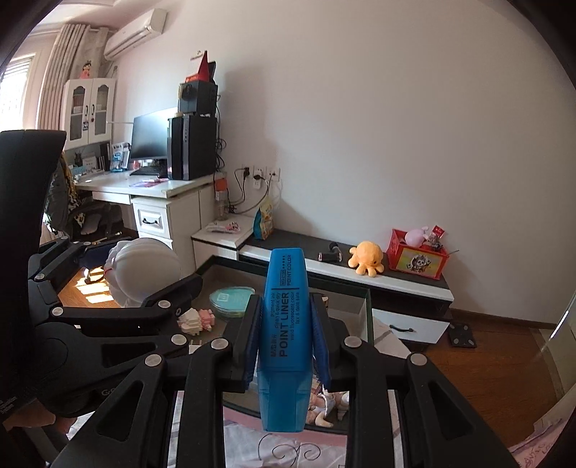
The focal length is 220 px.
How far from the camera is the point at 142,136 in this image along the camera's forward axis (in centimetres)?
125.3

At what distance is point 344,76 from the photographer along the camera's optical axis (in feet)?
3.10

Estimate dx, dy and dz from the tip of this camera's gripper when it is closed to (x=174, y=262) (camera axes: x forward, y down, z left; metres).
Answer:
(0.001, -0.026, 0.072)

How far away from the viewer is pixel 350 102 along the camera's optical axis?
1.00 meters

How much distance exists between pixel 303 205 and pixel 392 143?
0.65 meters

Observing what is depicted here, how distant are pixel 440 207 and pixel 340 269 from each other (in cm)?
75.0

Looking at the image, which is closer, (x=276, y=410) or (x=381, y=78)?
(x=276, y=410)

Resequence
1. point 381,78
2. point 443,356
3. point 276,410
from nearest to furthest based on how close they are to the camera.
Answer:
point 276,410 < point 381,78 < point 443,356

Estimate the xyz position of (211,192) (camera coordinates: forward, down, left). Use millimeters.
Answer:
(1282, -332, 442)

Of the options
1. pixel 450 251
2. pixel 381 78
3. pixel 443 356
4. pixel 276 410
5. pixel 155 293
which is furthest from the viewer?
pixel 450 251

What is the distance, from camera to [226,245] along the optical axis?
1.13 meters

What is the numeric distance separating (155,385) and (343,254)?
1.21 meters

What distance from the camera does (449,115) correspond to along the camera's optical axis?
0.84 m

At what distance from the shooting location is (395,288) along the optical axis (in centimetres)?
96.9

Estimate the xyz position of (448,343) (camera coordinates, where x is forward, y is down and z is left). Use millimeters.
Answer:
(1079, 650, -1104)

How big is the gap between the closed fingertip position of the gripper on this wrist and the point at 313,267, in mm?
953

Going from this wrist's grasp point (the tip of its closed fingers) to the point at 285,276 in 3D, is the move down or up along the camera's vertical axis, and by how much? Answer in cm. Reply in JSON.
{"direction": "up", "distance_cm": 2.0}

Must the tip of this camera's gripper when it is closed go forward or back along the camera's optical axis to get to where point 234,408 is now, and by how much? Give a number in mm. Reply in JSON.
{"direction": "forward", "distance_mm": 35}

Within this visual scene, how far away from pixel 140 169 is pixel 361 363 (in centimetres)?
191.6

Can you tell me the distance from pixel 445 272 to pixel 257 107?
162.5 centimetres

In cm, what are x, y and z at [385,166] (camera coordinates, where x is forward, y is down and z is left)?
(110.1, -45.4, -57.2)

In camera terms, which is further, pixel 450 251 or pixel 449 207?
pixel 450 251

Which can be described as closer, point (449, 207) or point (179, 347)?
point (179, 347)

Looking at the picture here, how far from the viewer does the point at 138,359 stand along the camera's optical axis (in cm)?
6.7

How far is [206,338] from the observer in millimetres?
281

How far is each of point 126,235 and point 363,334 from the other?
93.98 inches

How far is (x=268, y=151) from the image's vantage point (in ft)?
4.12
